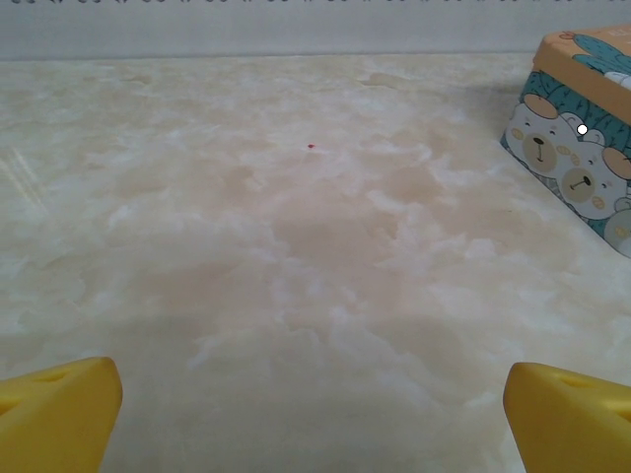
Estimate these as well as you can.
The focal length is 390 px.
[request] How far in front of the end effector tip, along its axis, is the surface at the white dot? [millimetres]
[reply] 154 millimetres
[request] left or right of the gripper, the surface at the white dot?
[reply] Right
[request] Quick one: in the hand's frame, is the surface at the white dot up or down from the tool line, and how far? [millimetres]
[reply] Up 33 millimetres
